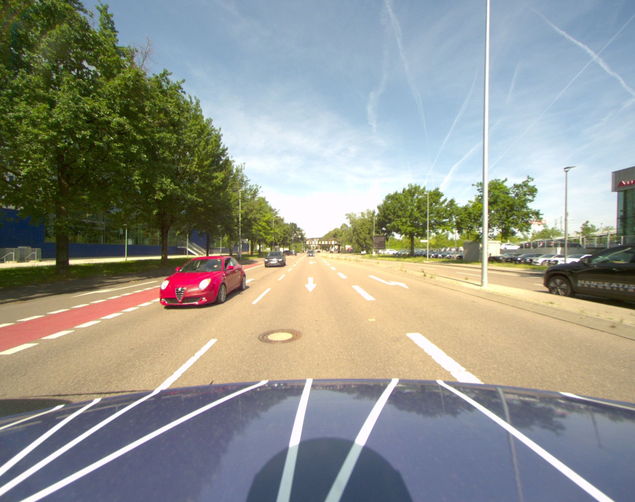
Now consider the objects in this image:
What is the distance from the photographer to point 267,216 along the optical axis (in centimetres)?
5853

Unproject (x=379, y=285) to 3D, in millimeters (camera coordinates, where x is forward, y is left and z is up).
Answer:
(11133, -2722, -1511)

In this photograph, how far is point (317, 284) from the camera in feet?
39.4

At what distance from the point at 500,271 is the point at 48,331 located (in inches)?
1008

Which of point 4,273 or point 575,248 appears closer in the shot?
point 4,273

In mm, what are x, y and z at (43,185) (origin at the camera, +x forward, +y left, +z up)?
(10735, 11940, 2834)

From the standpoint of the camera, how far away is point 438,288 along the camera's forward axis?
32.1ft

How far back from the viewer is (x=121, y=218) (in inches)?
930

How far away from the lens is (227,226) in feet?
118

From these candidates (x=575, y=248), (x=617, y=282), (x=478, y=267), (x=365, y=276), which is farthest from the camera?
(x=575, y=248)

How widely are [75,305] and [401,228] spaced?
4130 cm

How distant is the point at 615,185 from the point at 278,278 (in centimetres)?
4370

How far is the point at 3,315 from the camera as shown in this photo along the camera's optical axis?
280 inches

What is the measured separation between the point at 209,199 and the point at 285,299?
18982mm

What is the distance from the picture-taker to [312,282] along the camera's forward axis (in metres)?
12.9

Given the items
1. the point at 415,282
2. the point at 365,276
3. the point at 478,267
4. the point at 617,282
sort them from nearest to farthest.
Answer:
the point at 617,282
the point at 415,282
the point at 365,276
the point at 478,267

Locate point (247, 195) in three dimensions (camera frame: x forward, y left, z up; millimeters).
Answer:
(43519, 11989, 9610)

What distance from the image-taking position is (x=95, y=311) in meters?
7.33

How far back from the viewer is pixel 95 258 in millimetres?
30925

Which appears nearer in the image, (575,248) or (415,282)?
(415,282)

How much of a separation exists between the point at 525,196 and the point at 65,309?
1292 inches

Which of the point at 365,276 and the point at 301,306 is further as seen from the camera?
the point at 365,276

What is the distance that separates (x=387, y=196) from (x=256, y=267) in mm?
34570
